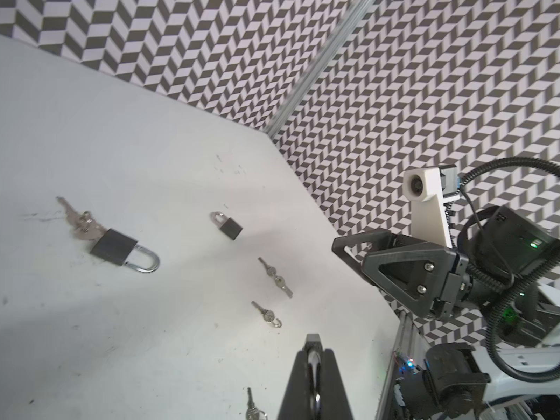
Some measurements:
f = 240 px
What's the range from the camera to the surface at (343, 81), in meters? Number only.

0.743

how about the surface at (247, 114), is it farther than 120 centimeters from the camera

No.

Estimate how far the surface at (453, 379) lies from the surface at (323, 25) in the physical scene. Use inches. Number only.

32.6

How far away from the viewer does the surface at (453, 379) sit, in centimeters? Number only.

32.0

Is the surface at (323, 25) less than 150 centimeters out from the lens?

Yes.

